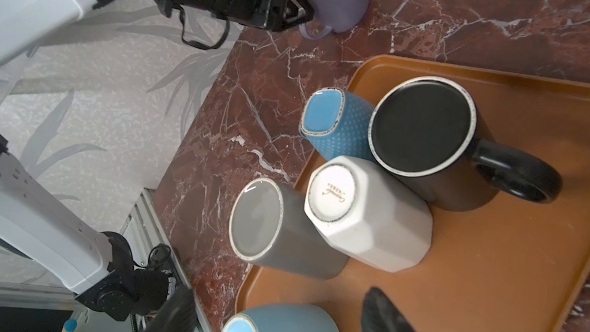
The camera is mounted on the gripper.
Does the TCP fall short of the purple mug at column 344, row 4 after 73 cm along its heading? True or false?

False

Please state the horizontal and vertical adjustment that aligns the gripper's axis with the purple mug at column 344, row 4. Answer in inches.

Aligning the claw with the purple mug at column 344, row 4 in the end effector's frame takes 4.3 in to the right and 1.7 in up.

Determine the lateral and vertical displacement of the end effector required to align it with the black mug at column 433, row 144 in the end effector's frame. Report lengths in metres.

Aligning the claw with the black mug at column 433, row 144 in the gripper's own frame takes 0.120 m to the right and 0.021 m down.

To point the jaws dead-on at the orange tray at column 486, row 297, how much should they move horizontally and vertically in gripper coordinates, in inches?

Shift 6.8 in to the right and 5.2 in down.

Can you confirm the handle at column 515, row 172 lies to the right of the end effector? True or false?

True

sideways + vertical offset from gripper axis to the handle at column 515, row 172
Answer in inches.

The alignment correction needed for the handle at column 515, row 172 in the gripper's own frame is 6.3 in to the right and 0.9 in down.

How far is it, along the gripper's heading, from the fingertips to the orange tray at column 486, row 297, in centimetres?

About 9.3 cm.

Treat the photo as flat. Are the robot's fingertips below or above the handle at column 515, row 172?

The robot's fingertips appear below the handle at column 515, row 172 in the photo.

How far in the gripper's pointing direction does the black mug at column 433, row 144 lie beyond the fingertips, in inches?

It's 5.1 in.

